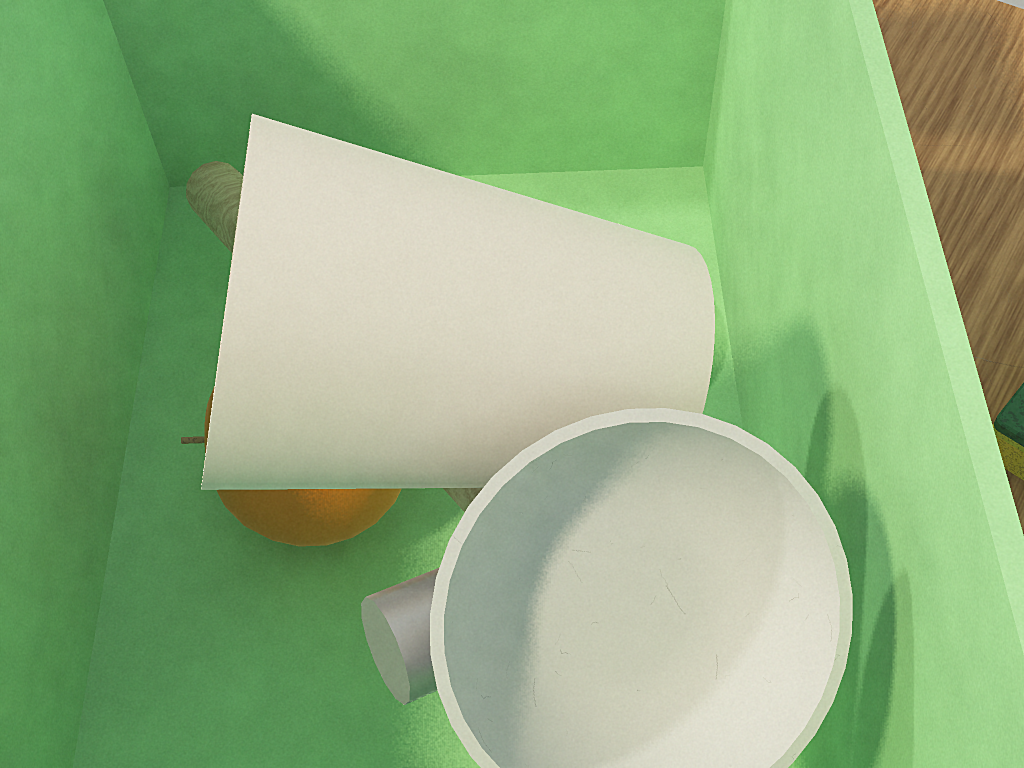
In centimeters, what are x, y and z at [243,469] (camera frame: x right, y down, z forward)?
(-6.0, 1.9, 28.8)

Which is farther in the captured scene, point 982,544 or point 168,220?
point 168,220

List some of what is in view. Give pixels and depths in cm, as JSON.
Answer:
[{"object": "cup", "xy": [431, 322], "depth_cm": 28.0}]

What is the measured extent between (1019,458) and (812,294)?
0.16m

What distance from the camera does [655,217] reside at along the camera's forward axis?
1.897 feet

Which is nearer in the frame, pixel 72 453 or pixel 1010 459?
pixel 72 453

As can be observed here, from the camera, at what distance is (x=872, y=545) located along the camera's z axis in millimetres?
328

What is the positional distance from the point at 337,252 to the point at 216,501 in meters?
0.25

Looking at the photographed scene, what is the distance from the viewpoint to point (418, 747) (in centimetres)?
44.4

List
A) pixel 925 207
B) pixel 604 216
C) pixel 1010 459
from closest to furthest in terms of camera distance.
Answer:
pixel 925 207 < pixel 1010 459 < pixel 604 216

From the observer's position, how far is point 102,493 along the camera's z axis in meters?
0.48

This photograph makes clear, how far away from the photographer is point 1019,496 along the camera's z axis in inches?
19.55

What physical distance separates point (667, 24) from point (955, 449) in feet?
1.02

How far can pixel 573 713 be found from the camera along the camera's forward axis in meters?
0.30

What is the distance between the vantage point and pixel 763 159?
1.480ft

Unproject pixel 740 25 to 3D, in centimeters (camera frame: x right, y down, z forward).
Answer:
(8.7, -13.6, 48.6)

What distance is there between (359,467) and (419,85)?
294mm

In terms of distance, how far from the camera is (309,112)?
561mm
